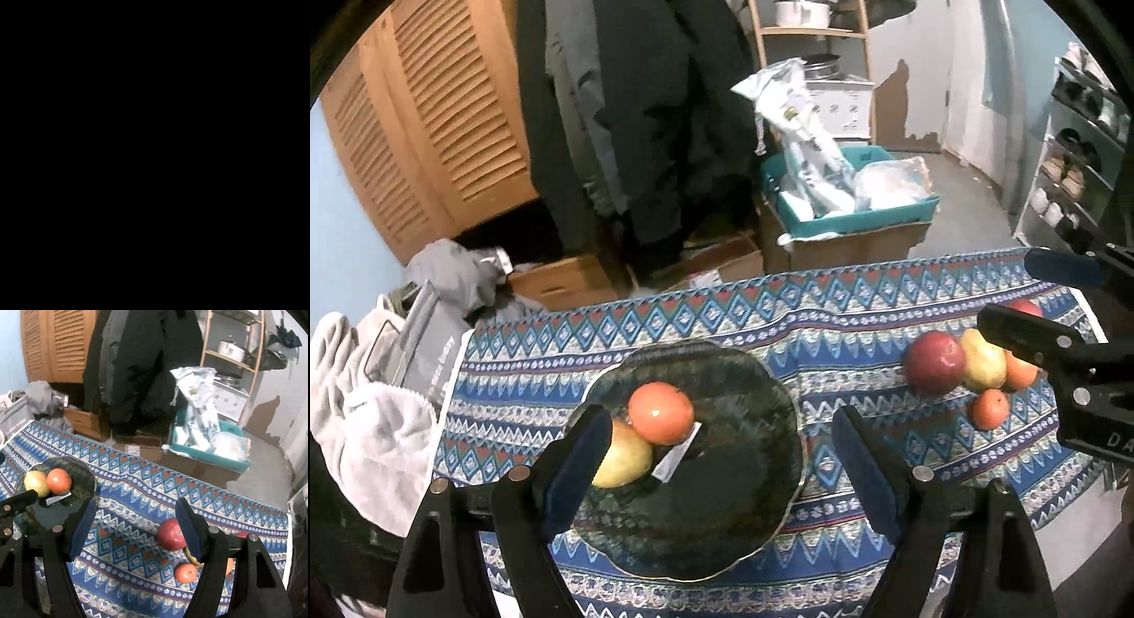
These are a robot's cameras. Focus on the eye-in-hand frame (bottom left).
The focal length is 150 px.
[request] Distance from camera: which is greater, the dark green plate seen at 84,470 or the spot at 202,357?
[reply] the spot at 202,357
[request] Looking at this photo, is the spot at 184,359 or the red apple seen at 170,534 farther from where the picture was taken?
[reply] the spot at 184,359
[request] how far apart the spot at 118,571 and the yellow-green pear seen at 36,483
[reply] 28.1 centimeters
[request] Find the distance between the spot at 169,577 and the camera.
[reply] 24.2 centimeters
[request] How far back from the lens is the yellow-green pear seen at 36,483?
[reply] 27.7 centimeters
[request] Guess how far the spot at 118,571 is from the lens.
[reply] 22.8 centimeters
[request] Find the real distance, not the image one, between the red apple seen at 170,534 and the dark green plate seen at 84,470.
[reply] 25.1 centimeters
